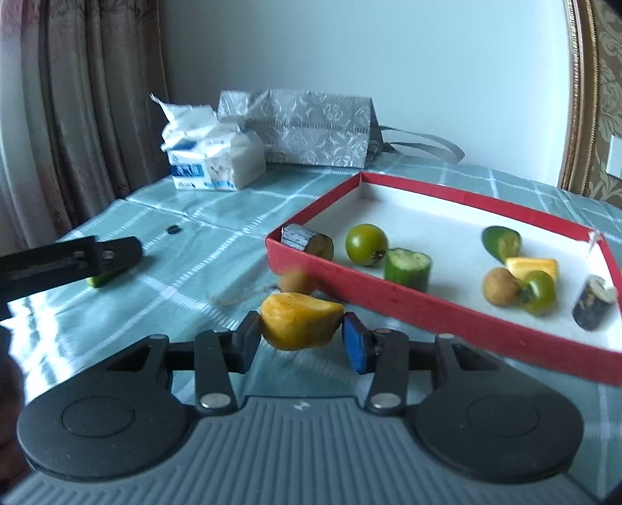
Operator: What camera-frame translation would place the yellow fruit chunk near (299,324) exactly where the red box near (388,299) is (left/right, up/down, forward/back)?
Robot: 55mm to the right; 1mm up; 51mm forward
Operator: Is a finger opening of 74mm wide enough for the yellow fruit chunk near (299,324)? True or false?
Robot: True
